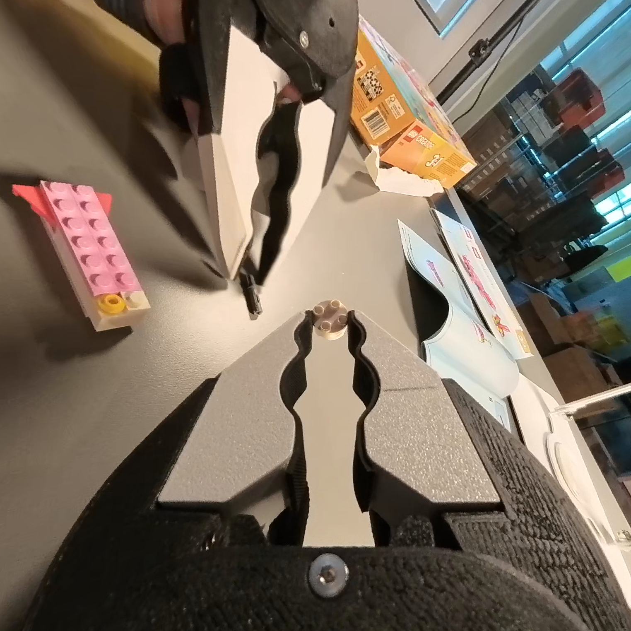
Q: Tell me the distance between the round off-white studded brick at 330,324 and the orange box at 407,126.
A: My estimate is 351 mm.
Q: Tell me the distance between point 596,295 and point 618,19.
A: My estimate is 2858 mm.
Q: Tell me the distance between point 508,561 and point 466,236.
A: My estimate is 544 mm.
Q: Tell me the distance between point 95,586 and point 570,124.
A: My estimate is 4480 mm.
